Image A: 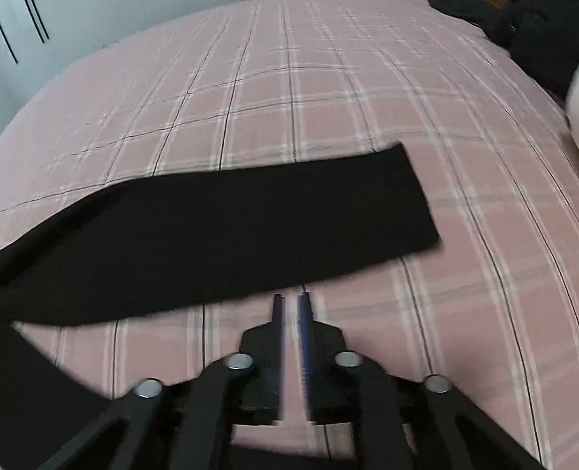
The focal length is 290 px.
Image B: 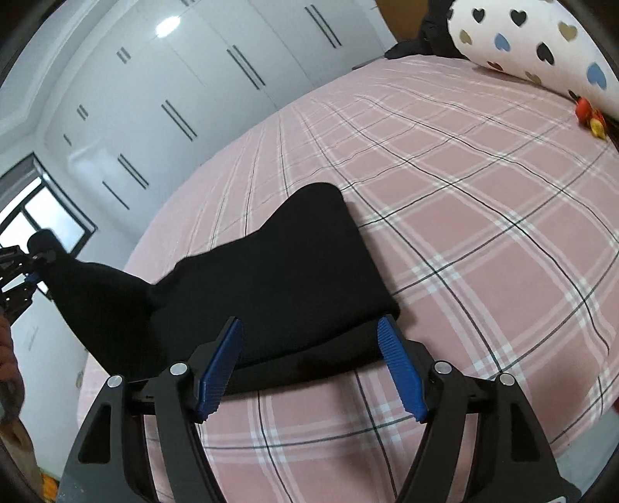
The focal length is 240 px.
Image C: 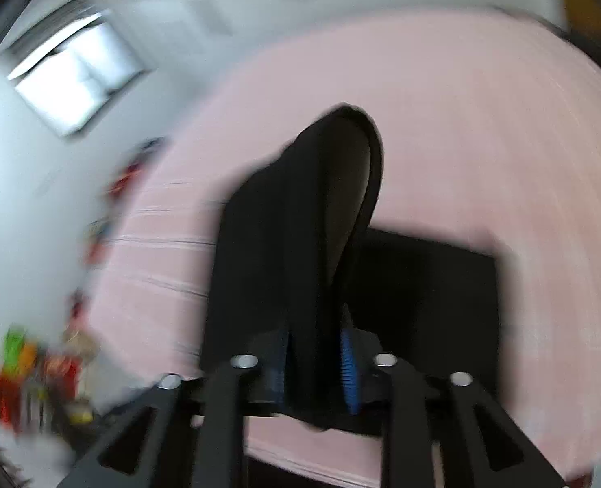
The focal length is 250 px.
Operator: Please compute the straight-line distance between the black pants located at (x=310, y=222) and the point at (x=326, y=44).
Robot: 574 mm.
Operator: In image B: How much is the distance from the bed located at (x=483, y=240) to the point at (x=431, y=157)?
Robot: 119 mm.
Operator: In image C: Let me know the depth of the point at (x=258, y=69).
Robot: 487 mm.
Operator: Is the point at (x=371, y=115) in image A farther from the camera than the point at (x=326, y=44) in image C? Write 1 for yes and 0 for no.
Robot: 0
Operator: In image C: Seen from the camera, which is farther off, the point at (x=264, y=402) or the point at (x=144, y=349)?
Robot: The point at (x=144, y=349).
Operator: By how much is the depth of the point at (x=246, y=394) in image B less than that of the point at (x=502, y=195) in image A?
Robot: 50 mm.
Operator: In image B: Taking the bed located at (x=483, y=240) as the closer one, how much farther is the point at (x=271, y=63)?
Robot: 1243 mm.
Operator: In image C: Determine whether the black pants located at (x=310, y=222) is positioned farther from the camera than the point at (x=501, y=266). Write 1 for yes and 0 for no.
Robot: 0
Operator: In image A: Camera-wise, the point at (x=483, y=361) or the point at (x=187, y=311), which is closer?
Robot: The point at (x=483, y=361).
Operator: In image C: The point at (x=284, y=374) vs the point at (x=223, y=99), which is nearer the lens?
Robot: The point at (x=284, y=374).
